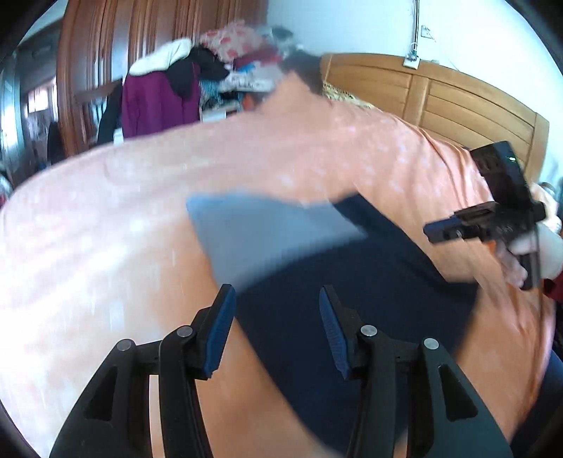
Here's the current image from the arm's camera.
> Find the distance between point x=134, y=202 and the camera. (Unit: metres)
0.34
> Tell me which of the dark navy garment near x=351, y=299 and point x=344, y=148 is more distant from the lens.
point x=344, y=148
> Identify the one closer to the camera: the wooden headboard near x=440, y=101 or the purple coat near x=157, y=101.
wooden headboard
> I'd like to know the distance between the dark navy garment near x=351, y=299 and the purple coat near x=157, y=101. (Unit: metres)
1.34
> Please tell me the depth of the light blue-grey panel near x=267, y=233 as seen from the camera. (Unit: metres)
0.26
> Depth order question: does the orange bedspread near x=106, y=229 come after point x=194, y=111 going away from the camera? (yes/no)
no
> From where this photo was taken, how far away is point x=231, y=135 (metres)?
0.73
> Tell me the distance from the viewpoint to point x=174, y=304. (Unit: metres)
0.21
